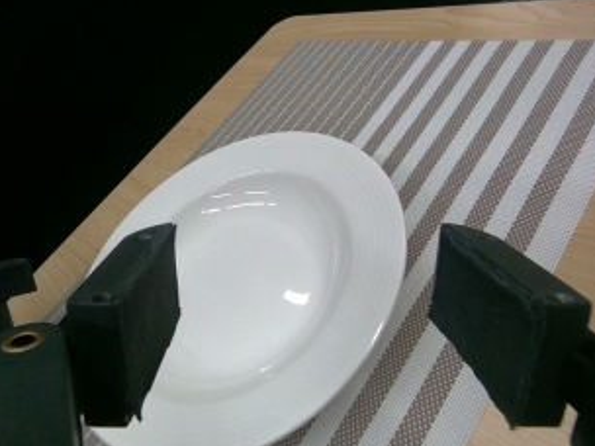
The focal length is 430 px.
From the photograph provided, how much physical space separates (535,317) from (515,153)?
211 millimetres

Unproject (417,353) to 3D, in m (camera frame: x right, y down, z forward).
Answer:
(0.056, 0.061, 0.203)

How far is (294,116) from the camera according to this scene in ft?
1.193

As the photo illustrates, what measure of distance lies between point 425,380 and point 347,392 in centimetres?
3.7

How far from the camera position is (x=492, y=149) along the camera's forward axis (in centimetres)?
26.0

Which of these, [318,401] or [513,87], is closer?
[318,401]

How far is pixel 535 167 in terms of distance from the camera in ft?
0.795

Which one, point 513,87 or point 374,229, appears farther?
point 513,87

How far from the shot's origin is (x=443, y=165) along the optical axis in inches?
10.56

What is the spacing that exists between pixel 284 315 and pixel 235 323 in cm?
3.1

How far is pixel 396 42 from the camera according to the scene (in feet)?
1.221

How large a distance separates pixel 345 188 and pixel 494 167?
87mm

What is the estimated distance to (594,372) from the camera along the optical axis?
65 millimetres

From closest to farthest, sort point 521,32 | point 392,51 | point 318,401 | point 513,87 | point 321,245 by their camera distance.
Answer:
1. point 318,401
2. point 321,245
3. point 513,87
4. point 521,32
5. point 392,51

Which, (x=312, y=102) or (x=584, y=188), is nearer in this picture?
(x=584, y=188)

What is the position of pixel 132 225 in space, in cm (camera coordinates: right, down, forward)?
(-11.9, 0.2, 29.9)

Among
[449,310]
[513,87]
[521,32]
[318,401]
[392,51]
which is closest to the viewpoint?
[449,310]

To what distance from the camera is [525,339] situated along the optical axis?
71 mm

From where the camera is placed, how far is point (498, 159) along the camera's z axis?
0.255 m

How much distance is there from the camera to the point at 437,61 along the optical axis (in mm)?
333

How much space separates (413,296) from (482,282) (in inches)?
5.73

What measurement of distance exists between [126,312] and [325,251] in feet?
0.615

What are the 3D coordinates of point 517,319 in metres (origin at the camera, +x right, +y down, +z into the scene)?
(0.036, 0.016, 0.072)
